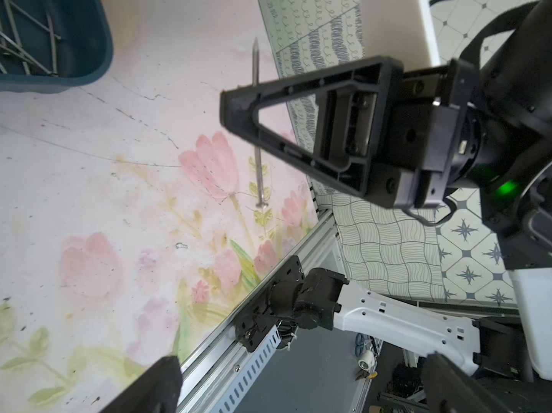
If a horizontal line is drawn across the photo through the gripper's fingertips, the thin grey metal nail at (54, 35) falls above it.
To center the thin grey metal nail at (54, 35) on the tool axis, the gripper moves 25 centimeters left and 13 centimeters up.
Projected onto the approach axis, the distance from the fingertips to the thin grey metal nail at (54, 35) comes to 25 centimeters.
